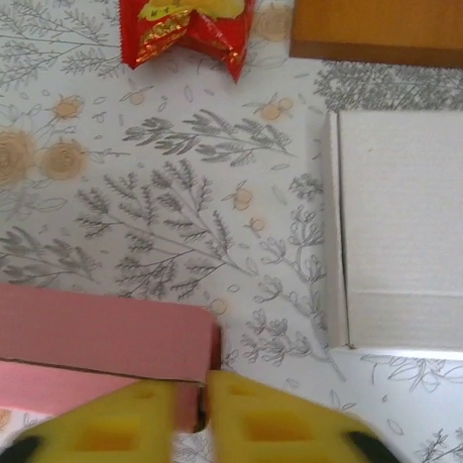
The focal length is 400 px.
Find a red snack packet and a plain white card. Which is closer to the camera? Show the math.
Red snack packet: pixel (185, 25), depth ≈ 23.1 cm
Plain white card: pixel (421, 221), depth ≈ 20.2 cm
Depths: 20.2 < 23.1
Closer to the camera: plain white card
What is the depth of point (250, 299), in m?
0.23
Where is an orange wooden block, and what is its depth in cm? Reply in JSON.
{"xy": [392, 30], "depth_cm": 24.2}
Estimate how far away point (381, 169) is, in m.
0.21
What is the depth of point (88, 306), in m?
0.11
